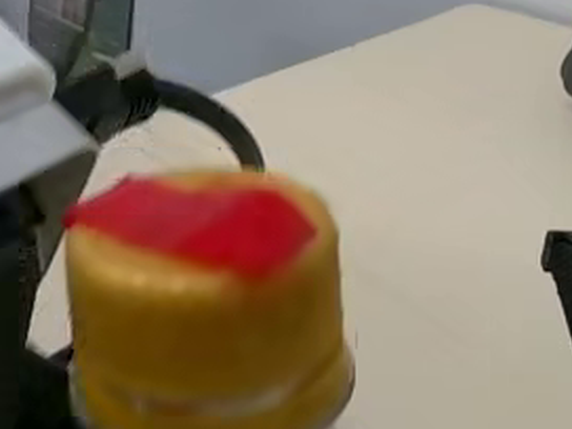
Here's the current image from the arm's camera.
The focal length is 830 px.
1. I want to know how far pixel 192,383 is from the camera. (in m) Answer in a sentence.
Pixel 192,383 appears at a camera distance of 0.081 metres.
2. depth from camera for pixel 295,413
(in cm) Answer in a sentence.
Pixel 295,413 is at a depth of 8.7 centimetres.
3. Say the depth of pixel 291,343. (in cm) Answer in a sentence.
Pixel 291,343 is at a depth of 8.3 centimetres.
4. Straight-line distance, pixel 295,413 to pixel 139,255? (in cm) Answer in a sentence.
The real-world distance between pixel 295,413 and pixel 139,255 is approximately 2.3 centimetres.
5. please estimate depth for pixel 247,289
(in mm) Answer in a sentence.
In this image, the depth of pixel 247,289 is roughly 79 millimetres.
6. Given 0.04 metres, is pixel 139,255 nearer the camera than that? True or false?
False.
